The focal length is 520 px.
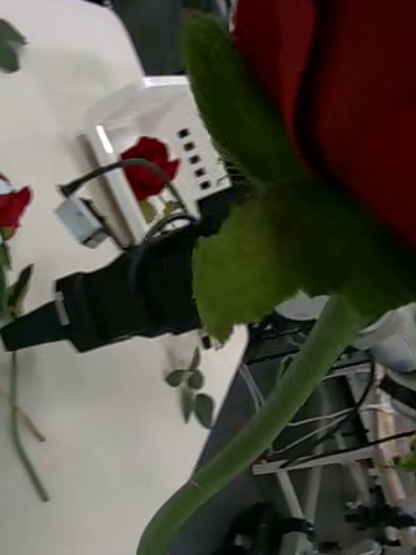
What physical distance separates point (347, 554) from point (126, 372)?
79.88 inches

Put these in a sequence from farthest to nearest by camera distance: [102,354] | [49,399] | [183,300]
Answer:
[102,354] > [49,399] > [183,300]

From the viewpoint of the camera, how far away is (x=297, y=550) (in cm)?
232.3

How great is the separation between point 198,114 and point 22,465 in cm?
68.9

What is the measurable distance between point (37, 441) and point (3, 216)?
0.707 feet

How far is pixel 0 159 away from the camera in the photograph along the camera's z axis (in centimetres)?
56.1

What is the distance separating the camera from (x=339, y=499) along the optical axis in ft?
14.01

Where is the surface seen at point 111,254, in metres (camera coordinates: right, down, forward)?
(-0.135, -0.032, 0.720)

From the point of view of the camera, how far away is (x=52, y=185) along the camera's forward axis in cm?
63.7

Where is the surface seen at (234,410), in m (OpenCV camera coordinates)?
(0.158, 0.786, 3.002)

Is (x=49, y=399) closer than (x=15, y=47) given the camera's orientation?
Yes

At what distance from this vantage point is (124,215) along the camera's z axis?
29.40 inches

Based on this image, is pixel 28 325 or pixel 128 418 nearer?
pixel 28 325

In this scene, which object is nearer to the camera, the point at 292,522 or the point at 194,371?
the point at 194,371

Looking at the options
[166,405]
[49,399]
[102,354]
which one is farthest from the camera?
[166,405]

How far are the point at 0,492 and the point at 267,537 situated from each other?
7.403ft

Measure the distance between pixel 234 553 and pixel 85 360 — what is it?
6.506 ft

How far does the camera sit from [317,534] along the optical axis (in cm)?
350.5

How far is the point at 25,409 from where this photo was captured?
0.47 meters

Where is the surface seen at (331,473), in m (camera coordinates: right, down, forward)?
(1.045, 1.656, 4.299)

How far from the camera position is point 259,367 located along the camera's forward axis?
3.64m

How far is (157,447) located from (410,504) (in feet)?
6.11

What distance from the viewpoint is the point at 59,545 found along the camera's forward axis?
456 mm
